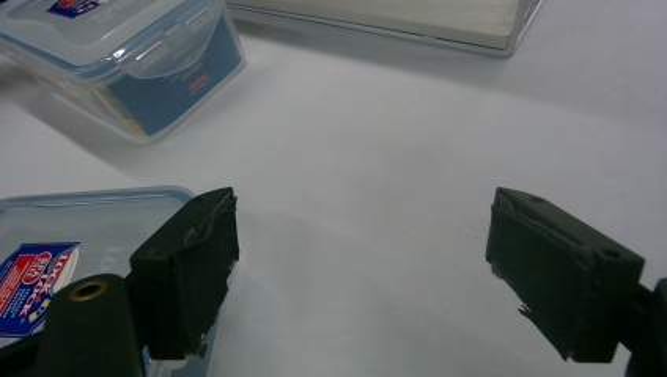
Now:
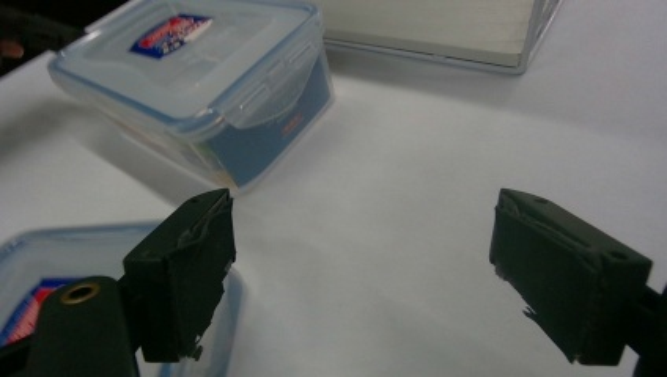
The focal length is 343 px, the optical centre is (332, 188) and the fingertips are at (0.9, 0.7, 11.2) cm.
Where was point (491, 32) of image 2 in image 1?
[480, 14]
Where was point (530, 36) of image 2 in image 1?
[519, 20]
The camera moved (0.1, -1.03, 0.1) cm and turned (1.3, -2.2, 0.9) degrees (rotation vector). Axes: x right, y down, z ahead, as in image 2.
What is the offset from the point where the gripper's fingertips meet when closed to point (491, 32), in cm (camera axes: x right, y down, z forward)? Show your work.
Match in image 1: (480, 14)
Lens distortion: small
With the camera's turn undone = (480, 14) rotated by (-1.3, 2.2, -0.9) degrees = (491, 18)
Parallax in y = 18 - 32 = -14 px
Pixels from centre = 18 - 188 = -170 px
Depth = (focal length * move down - pixels from centre * move ahead) / parallax = (343 * (-1.03) - (-170) * 0.1) / (-14) = (-353.29 - (-17)) / (-14) = -336.29 / (-14) = 24.0 cm
Right of the camera = (x - centre x) * depth / focal length = (491 - 332) * 24.0 / 343 = 11.1 cm
Down from the camera = (y - centre y) * depth / focal length = (32 - 188) * 24.0 / 343 = -10.9 cm
From the fingertips = (right, down, depth) - fingertips = (11.1, -10.9, 24.0) - (0.9, 0.7, 11.2) = (10.2, -11.6, 12.8) cm
Is that point where the fingertips would close? no
